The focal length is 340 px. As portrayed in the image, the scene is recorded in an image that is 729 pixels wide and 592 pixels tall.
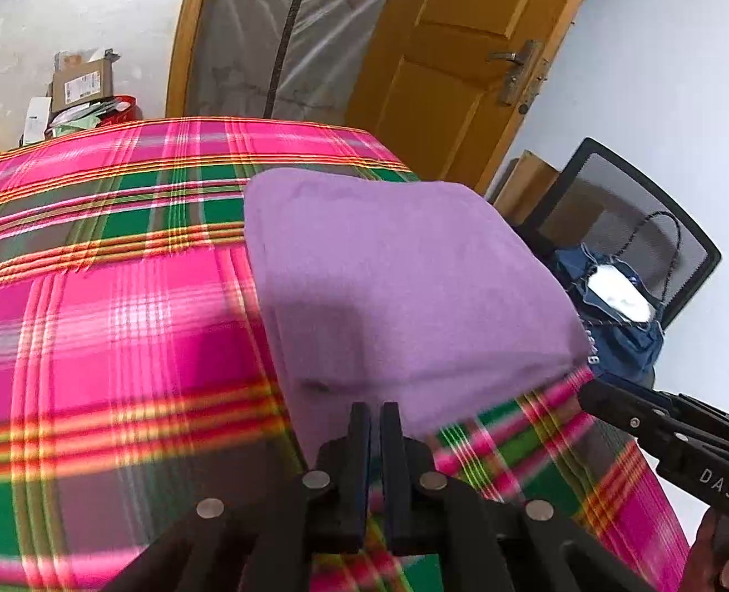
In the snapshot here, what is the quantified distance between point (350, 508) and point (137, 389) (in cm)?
12.0

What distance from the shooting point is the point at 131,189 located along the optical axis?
23.7 cm

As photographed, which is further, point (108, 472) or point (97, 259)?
point (97, 259)

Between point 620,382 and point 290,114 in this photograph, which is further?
point 290,114

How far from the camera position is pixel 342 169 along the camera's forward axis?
0.358m

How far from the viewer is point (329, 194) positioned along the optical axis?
8.39 inches

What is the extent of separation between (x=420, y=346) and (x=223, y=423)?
0.314 feet

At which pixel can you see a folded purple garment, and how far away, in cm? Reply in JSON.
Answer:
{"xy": [410, 289], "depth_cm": 17.4}

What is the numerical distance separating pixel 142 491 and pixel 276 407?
74 mm

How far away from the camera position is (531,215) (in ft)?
2.424

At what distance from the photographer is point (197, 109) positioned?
3.936 ft

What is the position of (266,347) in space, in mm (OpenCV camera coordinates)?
(-51, 26, 169)

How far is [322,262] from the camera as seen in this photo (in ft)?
0.555

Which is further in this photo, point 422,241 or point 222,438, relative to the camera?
point 422,241

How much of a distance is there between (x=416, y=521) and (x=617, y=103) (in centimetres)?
104.1

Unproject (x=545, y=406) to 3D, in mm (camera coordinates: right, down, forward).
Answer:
(119, 71, 193)

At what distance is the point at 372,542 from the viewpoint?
112mm

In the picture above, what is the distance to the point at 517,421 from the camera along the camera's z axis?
17.7cm
